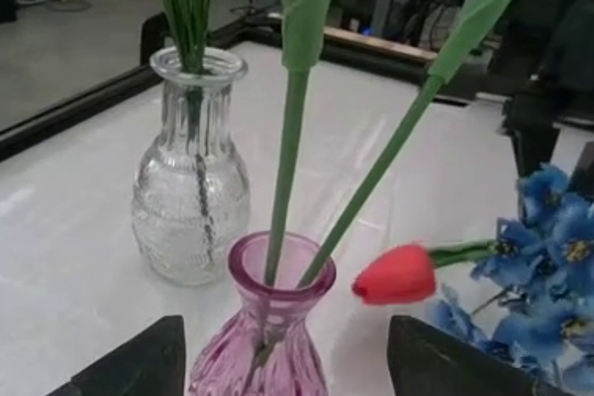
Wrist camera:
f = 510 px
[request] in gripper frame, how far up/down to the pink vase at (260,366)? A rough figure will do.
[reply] down: 5 centimetres
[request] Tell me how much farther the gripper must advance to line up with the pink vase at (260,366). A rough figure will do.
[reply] 7 centimetres
